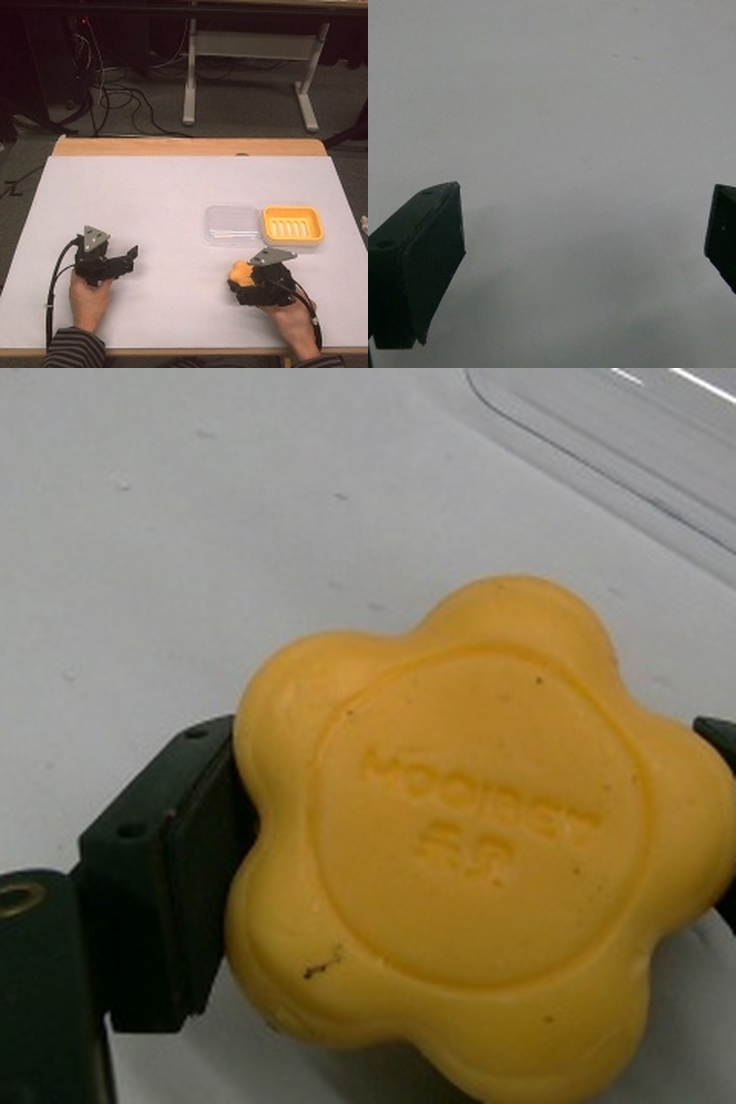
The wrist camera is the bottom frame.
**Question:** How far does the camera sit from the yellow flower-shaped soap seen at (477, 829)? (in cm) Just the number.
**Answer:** 6.6

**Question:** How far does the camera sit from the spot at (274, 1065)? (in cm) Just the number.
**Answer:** 9.8

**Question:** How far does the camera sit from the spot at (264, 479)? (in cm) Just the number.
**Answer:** 14.5

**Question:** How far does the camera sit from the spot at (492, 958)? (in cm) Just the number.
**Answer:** 6.5

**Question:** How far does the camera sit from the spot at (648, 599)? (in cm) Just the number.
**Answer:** 12.7

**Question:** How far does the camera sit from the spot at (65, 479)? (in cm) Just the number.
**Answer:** 14.8

